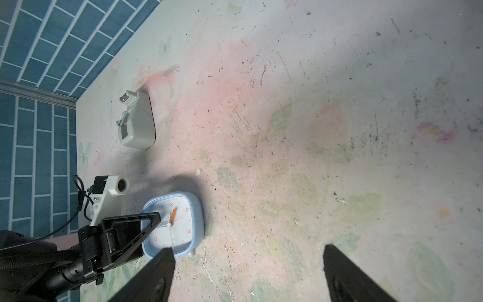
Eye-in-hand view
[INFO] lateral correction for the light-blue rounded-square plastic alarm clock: 12.2 centimetres left
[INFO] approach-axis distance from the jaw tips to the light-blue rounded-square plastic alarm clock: 15.8 centimetres
